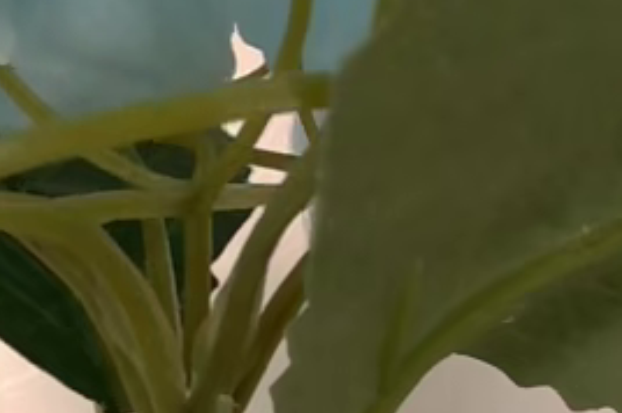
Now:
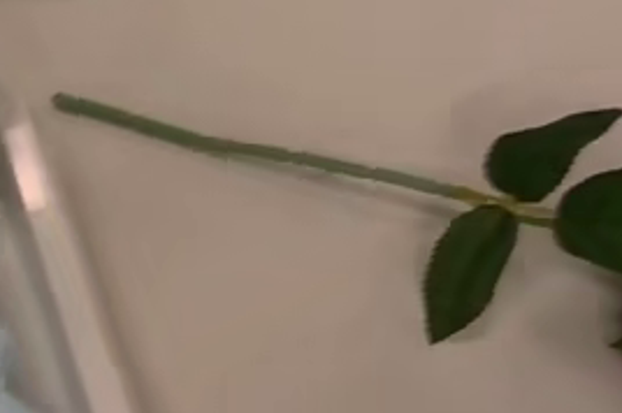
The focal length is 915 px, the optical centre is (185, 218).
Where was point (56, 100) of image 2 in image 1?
out of view
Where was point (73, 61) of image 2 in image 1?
out of view
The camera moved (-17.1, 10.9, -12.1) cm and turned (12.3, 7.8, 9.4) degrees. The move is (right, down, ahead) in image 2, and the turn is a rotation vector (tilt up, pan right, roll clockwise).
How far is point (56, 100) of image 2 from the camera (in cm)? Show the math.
In image 1: out of view, so can't triangulate
Estimated depth ≈ 37.8 cm
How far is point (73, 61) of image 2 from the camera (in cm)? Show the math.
In image 1: out of view, so can't triangulate
Estimated depth ≈ 38.5 cm
